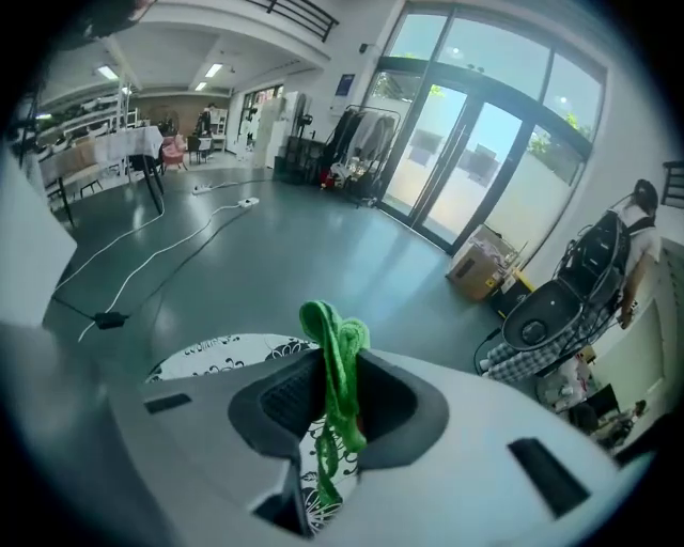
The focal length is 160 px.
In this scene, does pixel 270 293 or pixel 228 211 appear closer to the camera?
pixel 270 293

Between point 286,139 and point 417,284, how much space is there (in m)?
3.301

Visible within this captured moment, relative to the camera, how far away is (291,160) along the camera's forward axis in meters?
2.610

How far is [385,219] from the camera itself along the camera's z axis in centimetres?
232.8

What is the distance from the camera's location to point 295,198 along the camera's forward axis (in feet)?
6.008

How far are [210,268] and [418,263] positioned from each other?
1.742 m

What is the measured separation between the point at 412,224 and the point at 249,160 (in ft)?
13.619

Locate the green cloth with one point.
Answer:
(335, 376)

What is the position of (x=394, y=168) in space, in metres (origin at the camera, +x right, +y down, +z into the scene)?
(0.826, -1.589, 2.182)

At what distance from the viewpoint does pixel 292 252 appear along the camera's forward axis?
1.058 metres

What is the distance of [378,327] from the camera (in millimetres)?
840

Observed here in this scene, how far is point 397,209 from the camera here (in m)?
2.441

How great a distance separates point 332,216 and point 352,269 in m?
0.875

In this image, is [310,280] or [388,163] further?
[388,163]

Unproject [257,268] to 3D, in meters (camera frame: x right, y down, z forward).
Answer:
(-0.477, -0.011, 0.847)

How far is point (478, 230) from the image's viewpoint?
5.060 ft

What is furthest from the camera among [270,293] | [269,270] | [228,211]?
[228,211]

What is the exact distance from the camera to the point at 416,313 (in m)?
1.018
